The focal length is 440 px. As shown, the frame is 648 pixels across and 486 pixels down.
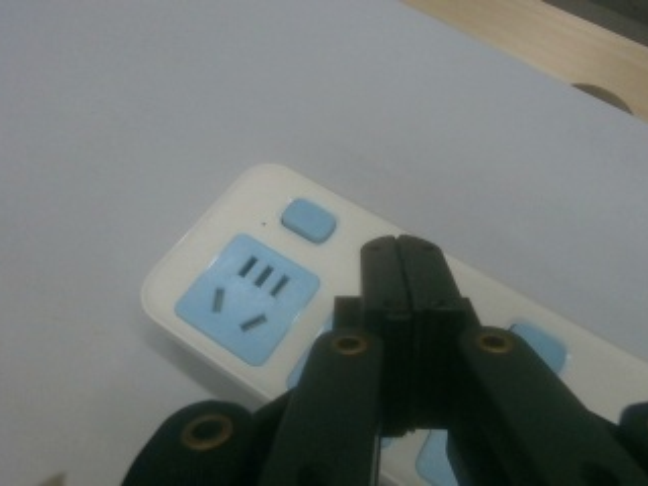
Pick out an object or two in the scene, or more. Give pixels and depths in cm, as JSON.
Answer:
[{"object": "small blue switch button", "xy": [306, 221], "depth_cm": 15.2}]

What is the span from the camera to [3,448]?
15.0 centimetres

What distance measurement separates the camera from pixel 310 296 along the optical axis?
14.1 cm

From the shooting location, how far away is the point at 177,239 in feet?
0.608

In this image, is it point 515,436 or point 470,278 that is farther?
point 470,278

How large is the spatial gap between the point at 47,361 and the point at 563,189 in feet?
0.733

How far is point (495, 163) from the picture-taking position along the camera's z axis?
0.205 m

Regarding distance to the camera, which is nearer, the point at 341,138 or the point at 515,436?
the point at 515,436

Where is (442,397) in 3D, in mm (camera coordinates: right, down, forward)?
(22, 29, 79)

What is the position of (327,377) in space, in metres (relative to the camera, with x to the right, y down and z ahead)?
(0.001, 0.020, 0.065)

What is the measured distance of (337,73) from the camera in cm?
23.2

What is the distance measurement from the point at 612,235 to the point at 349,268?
0.419ft

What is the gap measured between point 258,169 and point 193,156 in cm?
5.4

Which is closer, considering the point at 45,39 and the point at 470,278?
the point at 470,278

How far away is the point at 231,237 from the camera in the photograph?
5.99 inches

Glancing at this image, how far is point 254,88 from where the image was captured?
8.93 inches

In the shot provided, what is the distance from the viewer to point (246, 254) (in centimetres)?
14.9

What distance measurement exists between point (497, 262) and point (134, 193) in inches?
6.23
